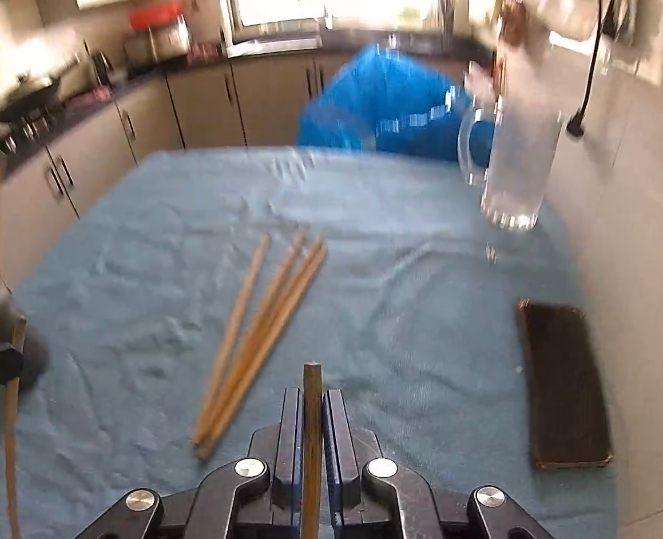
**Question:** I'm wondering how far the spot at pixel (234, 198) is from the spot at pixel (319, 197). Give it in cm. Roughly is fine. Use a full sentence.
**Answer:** The actual distance between the spot at pixel (319, 197) and the spot at pixel (234, 198) is close to 12 centimeters.

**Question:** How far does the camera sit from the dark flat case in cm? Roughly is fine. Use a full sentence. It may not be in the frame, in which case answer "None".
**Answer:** The camera's distance to the dark flat case comes out to 24 centimeters.

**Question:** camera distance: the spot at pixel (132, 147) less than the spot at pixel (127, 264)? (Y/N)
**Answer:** N

